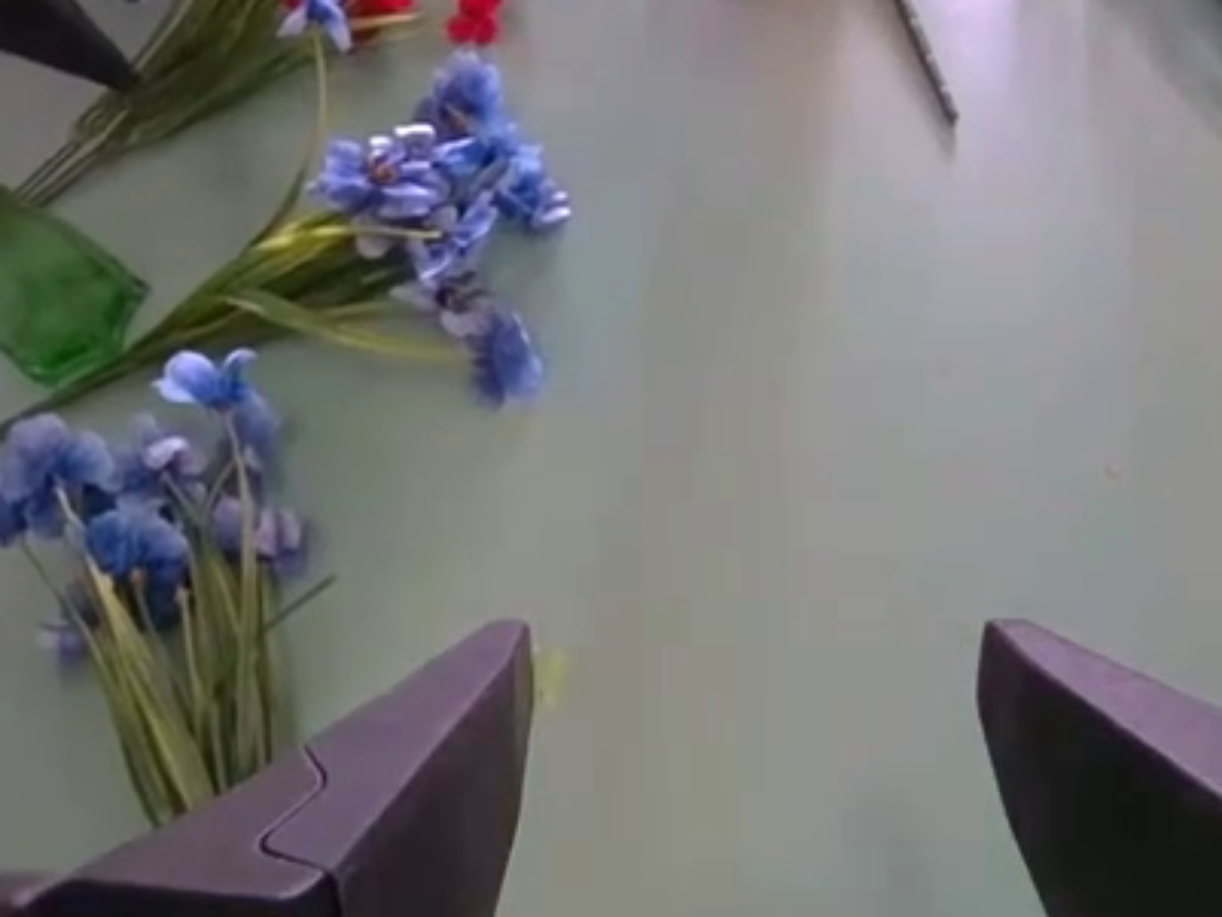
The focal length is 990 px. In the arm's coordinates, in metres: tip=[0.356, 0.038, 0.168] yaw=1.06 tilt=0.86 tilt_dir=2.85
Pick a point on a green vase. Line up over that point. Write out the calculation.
Green vase: pixel (31, 281)
Going straight down, the gripper lands at: (888, 859)
Offset right in the image ≈ -0.288 m
Offset up in the image ≈ 0.201 m
Image right, in the arm's axes = (cos(yaw), sin(yaw)) = (cos(1.06), sin(1.06)) = (0.489, 0.872)
Image up, in the arm's axes = (-sin(yaw), cos(yaw)) = (-0.872, 0.489)
Move = offset right * image right + offset up * image up = -0.288 * (0.489, 0.872) + 0.201 * (-0.872, 0.489) = (-0.316, -0.153) m
New position = tip + move = (0.356, 0.038) + (-0.316, -0.153) = (0.040, -0.115) m
Length of the move = sqrt((-0.316)^2 + (-0.153)^2) = 0.351 m
Lined up before the move (within 0.02 m)? 0.351 >= 0.02, so no
